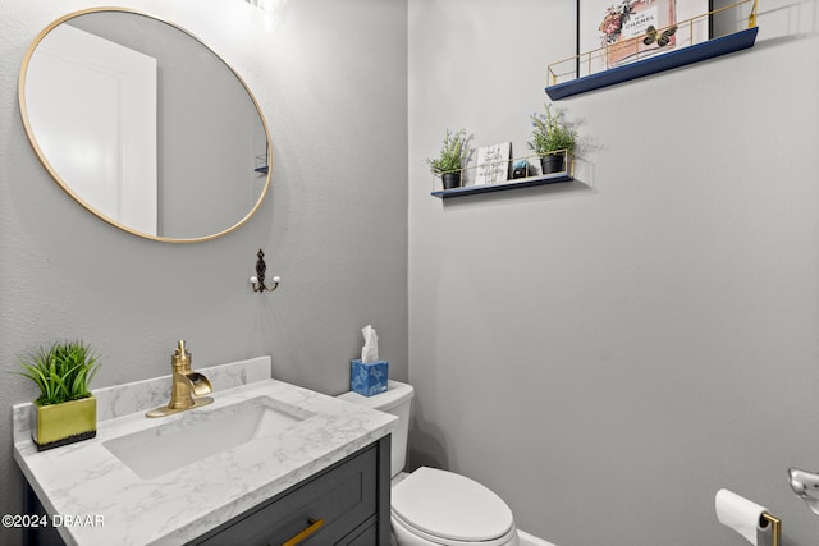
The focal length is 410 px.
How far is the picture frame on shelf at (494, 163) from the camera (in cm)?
173.5
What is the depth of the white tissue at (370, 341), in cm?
171.6
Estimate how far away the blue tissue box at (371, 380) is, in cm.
167.4
